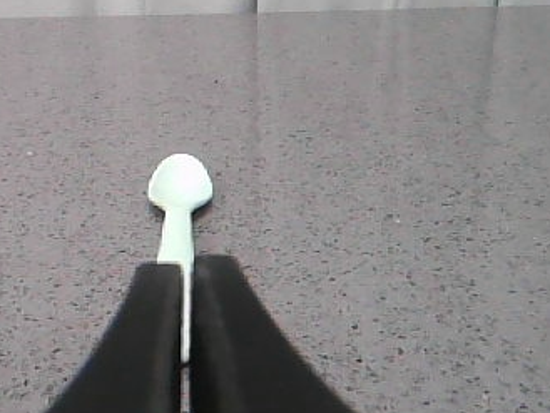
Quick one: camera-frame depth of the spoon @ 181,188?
About 41.6 centimeters from the camera.
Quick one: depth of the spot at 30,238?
About 38.9 centimeters from the camera.
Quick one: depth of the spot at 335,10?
About 78.0 centimeters from the camera.
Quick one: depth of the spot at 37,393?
About 29.5 centimeters from the camera.
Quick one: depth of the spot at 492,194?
About 44.7 centimeters from the camera.
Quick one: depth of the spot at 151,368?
About 8.9 centimeters from the camera.
